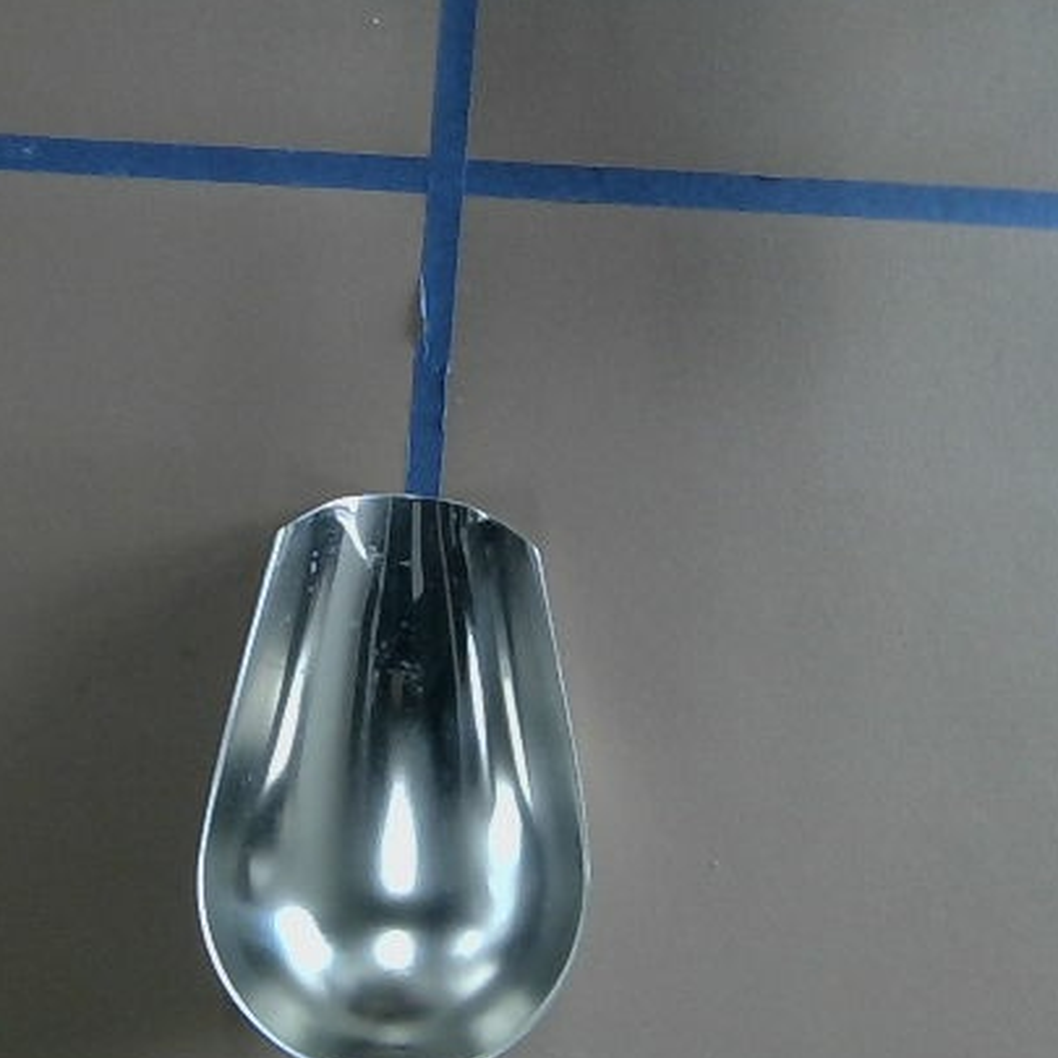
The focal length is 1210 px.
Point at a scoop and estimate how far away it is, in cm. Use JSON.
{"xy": [395, 871], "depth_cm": 30.9}
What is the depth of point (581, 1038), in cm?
34.2
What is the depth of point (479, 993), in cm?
30.8
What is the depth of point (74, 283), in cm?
34.5
